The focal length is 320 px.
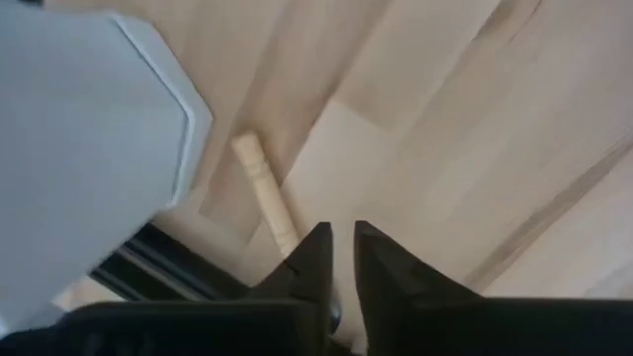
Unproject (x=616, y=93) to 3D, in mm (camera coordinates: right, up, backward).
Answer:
(138, 39, -144)

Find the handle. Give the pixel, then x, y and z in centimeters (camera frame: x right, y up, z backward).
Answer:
(264, 192), at (-3.1, -0.8, -20.2)

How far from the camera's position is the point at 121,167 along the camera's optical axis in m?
0.150

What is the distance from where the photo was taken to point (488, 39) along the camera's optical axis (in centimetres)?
14.9

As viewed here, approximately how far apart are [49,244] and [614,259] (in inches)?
10.52

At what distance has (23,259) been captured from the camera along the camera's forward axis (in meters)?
0.108

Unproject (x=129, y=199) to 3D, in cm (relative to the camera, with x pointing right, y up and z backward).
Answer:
(-9.3, -1.0, -16.1)

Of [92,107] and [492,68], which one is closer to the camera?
[92,107]

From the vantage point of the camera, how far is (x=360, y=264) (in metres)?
0.097

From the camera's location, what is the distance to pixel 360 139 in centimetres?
18.4

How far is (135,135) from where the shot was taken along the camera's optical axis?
0.156m

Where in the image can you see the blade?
[334,309]

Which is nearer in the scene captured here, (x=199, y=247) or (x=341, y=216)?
(x=341, y=216)

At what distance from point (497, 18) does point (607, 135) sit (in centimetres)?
7.7

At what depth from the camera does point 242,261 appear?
24.5 centimetres

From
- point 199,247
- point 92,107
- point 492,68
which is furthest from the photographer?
point 199,247

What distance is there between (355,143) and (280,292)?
0.137 metres

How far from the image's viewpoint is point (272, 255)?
0.234m

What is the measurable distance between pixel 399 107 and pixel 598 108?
91mm
